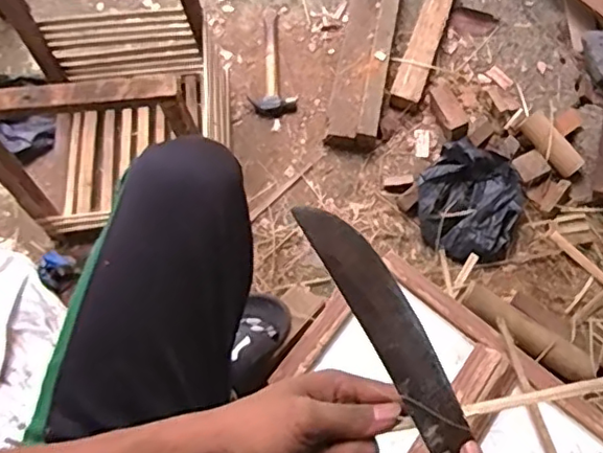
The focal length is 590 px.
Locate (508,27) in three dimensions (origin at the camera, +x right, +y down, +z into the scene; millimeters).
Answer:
(461, -441, 1221)

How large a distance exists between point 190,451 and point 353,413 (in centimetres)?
9.9

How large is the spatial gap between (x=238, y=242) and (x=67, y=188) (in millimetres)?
578

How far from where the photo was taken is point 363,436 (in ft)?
1.289

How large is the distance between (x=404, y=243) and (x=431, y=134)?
9.03 inches

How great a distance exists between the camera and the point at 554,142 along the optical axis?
1059 mm

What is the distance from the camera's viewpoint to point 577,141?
1.109m

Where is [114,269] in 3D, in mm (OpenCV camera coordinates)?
(-162, 33, 595)

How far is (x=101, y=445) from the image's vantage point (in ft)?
1.374

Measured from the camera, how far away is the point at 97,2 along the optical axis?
1.322 meters

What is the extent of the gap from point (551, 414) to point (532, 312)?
360mm

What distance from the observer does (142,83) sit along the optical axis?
2.510ft

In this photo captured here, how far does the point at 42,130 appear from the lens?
1.172 metres

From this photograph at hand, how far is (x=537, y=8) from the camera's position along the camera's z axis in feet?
4.107

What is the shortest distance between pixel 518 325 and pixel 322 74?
0.618 meters

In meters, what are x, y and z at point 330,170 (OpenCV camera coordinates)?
(0.062, -0.111, 1.141)

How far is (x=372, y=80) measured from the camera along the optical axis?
3.707 feet

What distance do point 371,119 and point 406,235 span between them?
22.6cm
